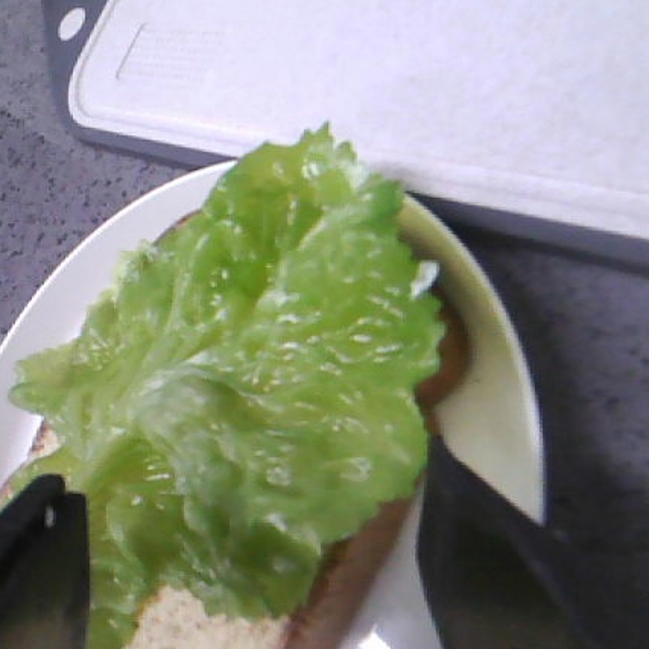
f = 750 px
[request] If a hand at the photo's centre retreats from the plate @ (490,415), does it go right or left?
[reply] left
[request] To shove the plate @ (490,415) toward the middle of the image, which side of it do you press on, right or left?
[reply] right
